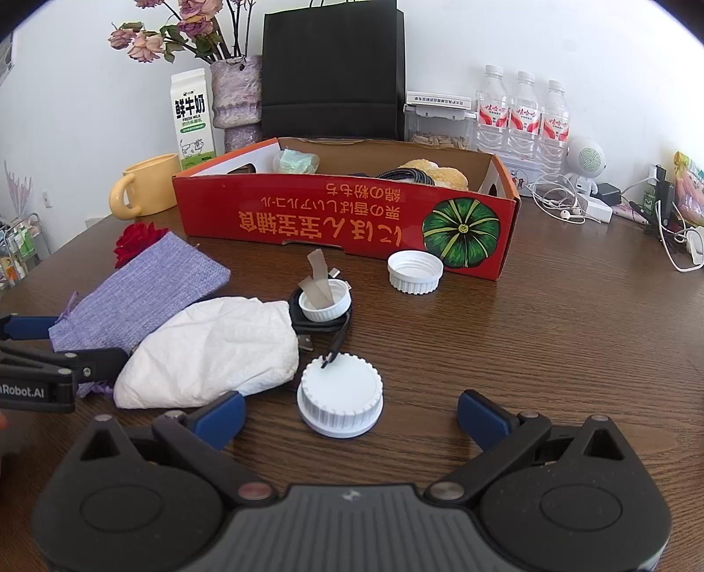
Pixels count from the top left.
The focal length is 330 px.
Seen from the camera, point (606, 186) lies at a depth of 18.7 in.
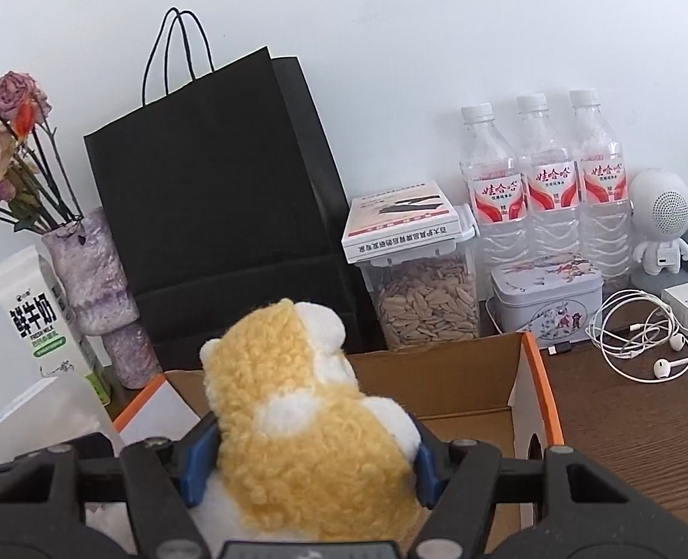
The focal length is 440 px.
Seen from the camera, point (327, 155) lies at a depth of 18.2 in.
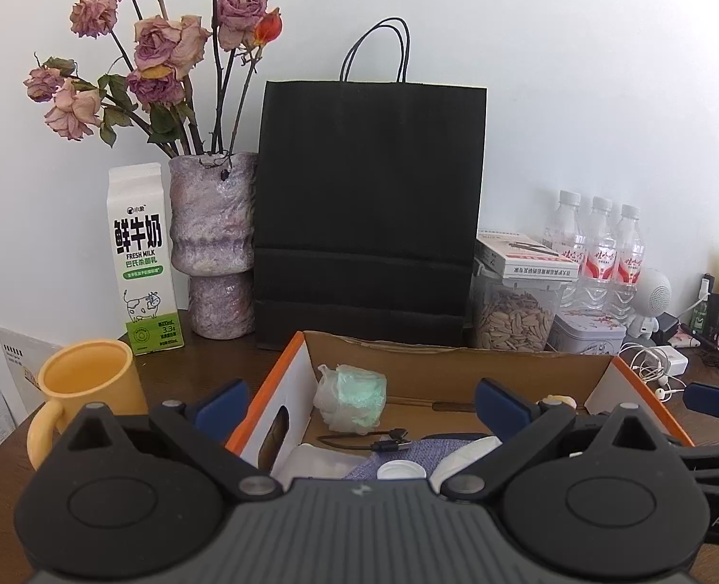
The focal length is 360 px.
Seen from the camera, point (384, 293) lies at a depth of 16.3 in.
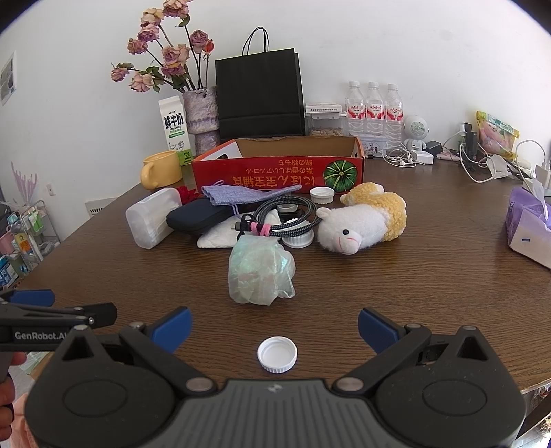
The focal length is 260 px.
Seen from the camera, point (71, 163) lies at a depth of 40.4 in.
